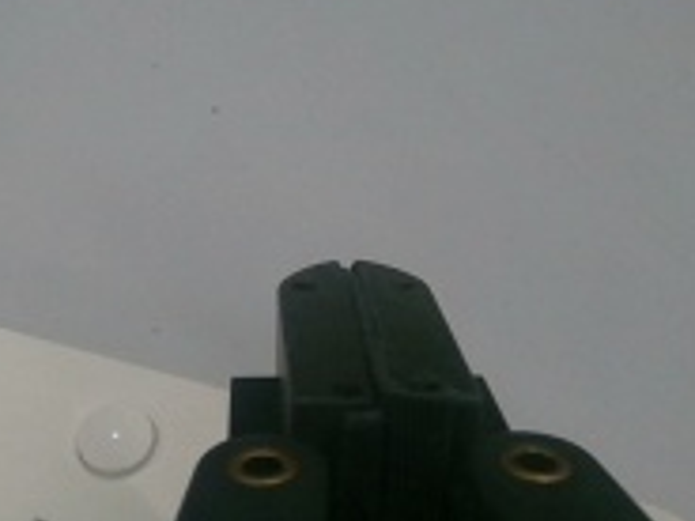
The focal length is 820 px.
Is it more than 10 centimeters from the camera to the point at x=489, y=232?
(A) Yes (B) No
A

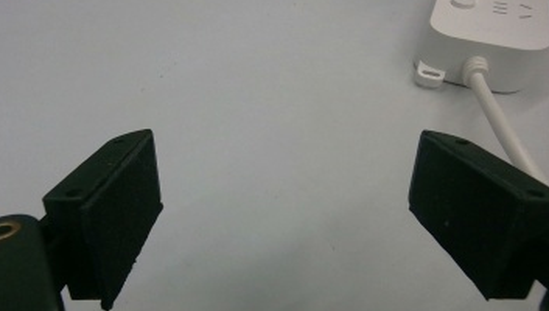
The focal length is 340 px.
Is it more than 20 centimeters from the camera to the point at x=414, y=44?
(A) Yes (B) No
A

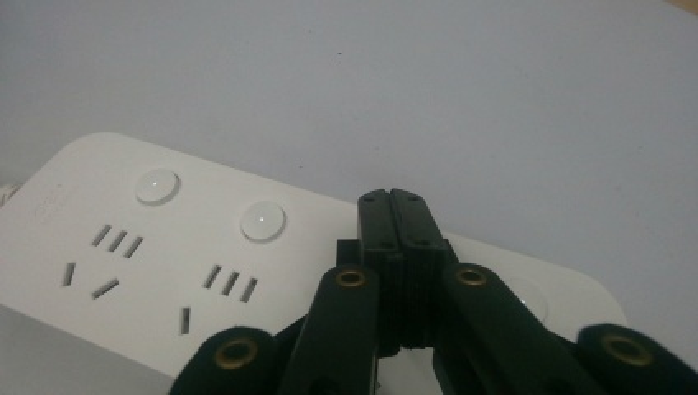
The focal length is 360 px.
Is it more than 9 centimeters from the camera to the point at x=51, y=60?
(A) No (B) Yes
B

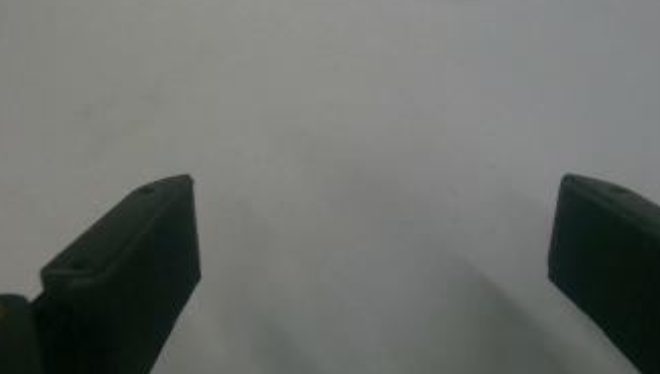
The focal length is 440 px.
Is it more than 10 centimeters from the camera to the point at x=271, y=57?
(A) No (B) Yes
B

